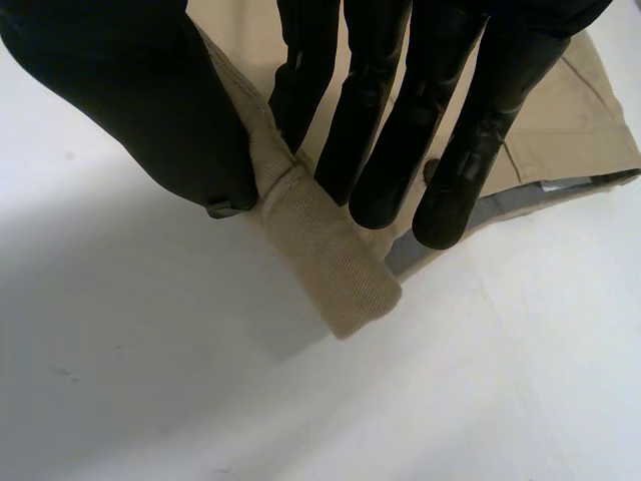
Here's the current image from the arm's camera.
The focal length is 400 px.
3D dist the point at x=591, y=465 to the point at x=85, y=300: 27.5 centimetres
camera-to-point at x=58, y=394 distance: 12.9 centimetres
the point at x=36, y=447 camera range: 12.3 centimetres
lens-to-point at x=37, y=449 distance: 12.3 centimetres
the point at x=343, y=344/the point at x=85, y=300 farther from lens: the point at x=343, y=344
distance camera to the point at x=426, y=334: 20.1 centimetres
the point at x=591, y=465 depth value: 22.3 centimetres
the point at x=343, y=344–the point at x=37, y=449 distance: 11.6 centimetres
